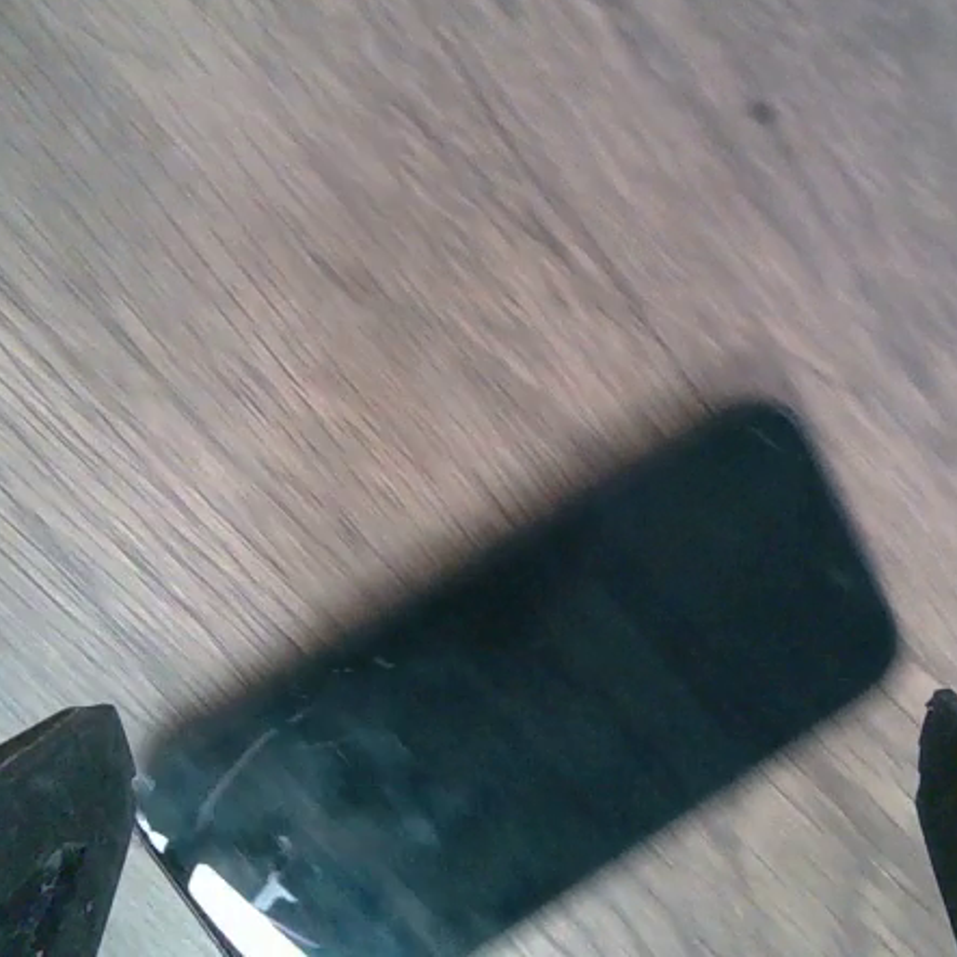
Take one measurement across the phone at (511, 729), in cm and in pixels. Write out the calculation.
Physical span ~ 14.9 cm
Edge pixels: (202, 913), (849, 530)
Span in the image = sqrt((849 - 202)**2 + (913 - 530)**2) = 752 px
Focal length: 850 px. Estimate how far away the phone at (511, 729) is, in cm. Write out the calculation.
Depth = focal length * physical span / span in the image = 850 * 14.9 / 752 = 16.8 cm
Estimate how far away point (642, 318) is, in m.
0.170
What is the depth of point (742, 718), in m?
0.179
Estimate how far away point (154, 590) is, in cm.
15.5
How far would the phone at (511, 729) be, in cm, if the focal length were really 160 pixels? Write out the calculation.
Depth = focal length * physical span / span in the image = 160 * 14.9 / 752 = 3.2 cm
